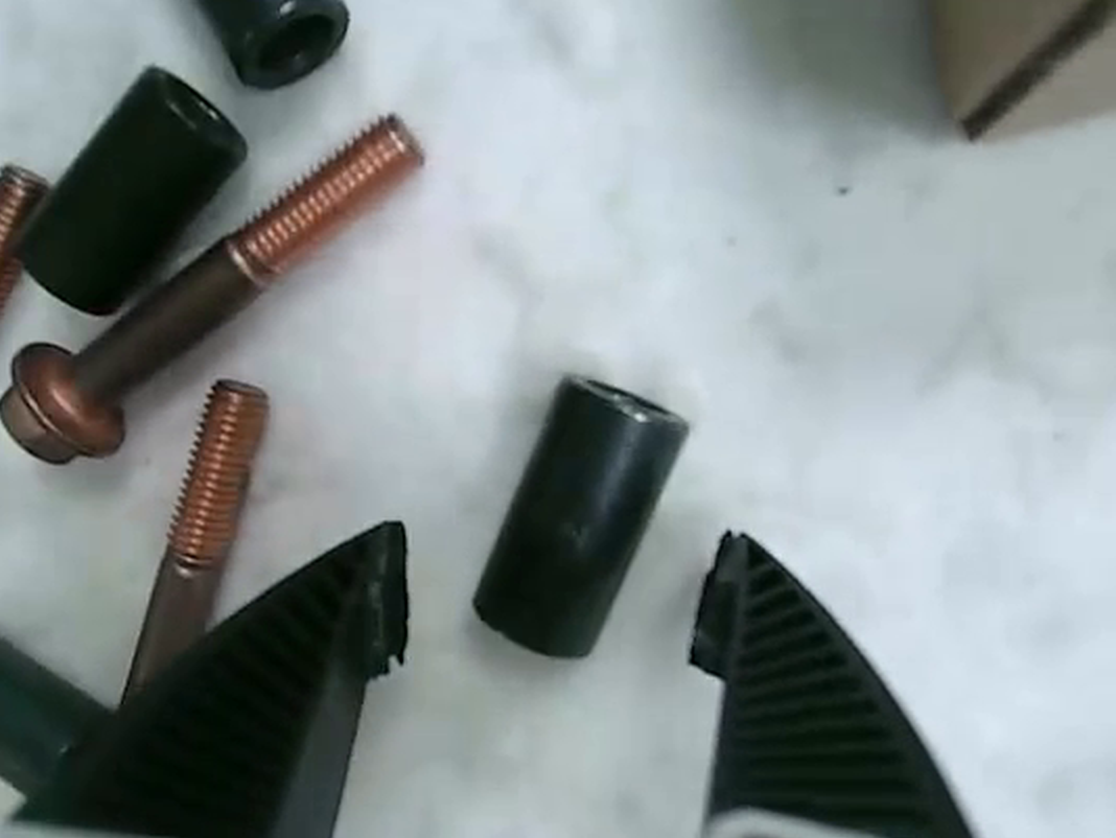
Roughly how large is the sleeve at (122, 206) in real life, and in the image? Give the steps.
Real size ≈ 3.5 cm
Opposite edges: (54, 296), (205, 99)
Size in the image = sqrt((205 - 54)^2 + (296 - 99)^2) = 248 px
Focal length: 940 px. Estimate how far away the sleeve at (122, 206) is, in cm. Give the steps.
Distance = focal length * real size / size in the image = 940 * 3.5 / 248 = 13.3 cm
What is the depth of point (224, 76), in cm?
14.0
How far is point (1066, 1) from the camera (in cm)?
7.5
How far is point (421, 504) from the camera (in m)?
0.136
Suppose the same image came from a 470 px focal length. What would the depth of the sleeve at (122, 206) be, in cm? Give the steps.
Distance = focal length * real size / size in the image = 470 * 3.5 / 248 = 6.6 cm
